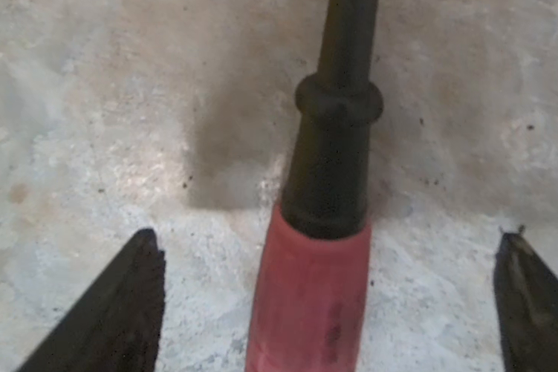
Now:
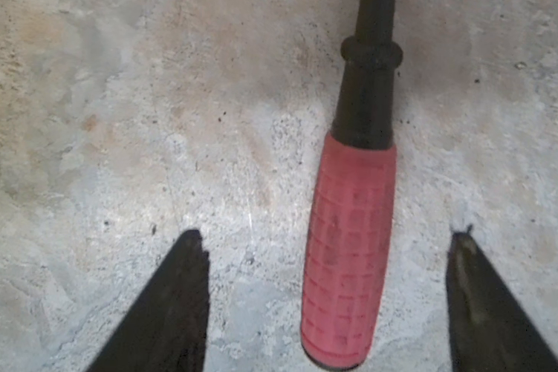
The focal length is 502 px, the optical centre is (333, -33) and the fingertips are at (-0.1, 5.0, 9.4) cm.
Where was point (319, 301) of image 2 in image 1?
out of view
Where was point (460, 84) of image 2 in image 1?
[506, 131]
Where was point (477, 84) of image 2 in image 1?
[530, 131]
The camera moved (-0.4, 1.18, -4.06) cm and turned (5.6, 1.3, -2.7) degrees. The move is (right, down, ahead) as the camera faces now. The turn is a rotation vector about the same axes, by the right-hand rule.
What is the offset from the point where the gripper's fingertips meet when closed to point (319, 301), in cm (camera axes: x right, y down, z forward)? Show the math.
Match in image 1: out of view, so can't triangulate
Estimated depth ≈ 13.5 cm
Right of the camera ≈ -0.3 cm
Down from the camera ≈ 8.4 cm
Offset = (right, down, depth) - fingertips = (-0.3, 8.4, 13.5) - (-0.1, 5.0, 9.4) = (-0.2, 3.4, 4.1) cm
Between the fingers? no
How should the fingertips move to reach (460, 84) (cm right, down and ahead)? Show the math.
Match in image 1: (506, 131)
Lens distortion: small
With the camera's turn undone = (506, 131) rotated by (-5.6, -1.3, 2.7) degrees = (490, 194)
Parallax in y = 194 - 84 = 110 px
Pixels from centre = 194 - (-33) = 227 px
Depth = (focal length * move down - pixels from centre * move ahead) / parallax = (502 * 1.18 - 227 * (-4.06)) / 110 = (592.36 - (-921.62)) / 110 = 1513.98 / 110 = 13.8 cm
Right of the camera ≈ 3.5 cm
Down from the camera ≈ 3.0 cm
Offset = (right, down, depth) - fingertips = (3.5, 3.0, 13.8) - (-0.1, 5.0, 9.4) = (3.6, -2.0, 4.4) cm
Between the fingers? no
